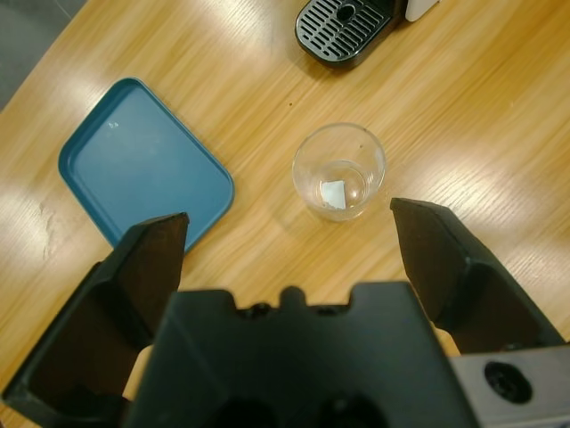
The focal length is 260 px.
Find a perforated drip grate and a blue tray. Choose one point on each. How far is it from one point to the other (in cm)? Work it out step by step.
Perforated drip grate: at (343, 27), depth ≈ 27.3 cm
Blue tray: at (143, 170), depth ≈ 34.2 cm
Offset across the image ≈ 27.9 cm
Depth offset = 34.2 − 27.3 = 6.9 cm
Straight-line distance = √(offset across the image² + depth offset²) = √(27.9² + 6.9²) = 28.7 cm
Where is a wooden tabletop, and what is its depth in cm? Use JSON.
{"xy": [481, 117], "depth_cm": 26.2}
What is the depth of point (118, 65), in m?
0.363
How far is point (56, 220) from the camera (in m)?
0.368
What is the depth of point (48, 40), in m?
1.482
